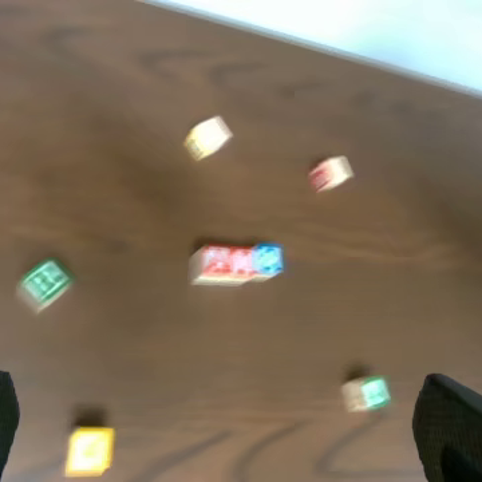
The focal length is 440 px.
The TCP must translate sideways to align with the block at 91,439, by 3.8 inches to the left.
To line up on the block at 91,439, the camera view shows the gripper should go down.
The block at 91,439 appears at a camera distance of 13.9 inches.
